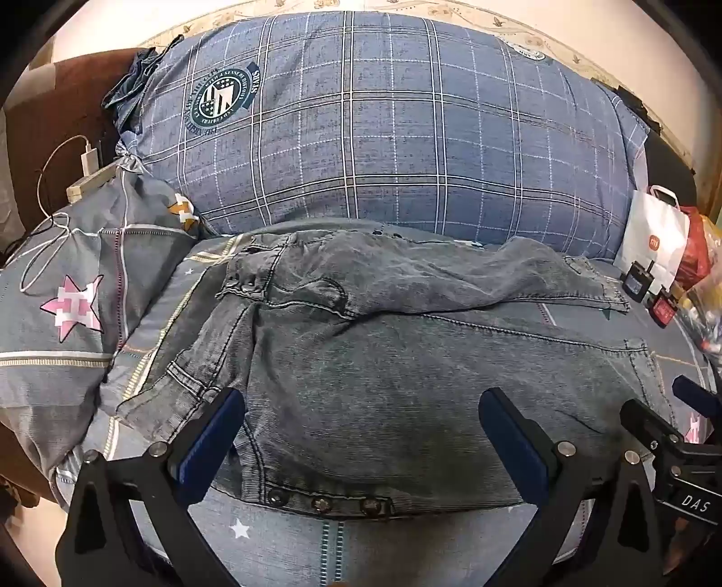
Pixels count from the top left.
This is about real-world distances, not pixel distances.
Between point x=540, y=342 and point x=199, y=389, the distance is 32.9 cm.
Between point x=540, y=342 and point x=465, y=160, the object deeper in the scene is point x=465, y=160.
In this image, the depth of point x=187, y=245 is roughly 41.1 cm.
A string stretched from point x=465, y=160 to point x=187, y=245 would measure 50.4 cm.
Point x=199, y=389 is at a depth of 18.4 cm.
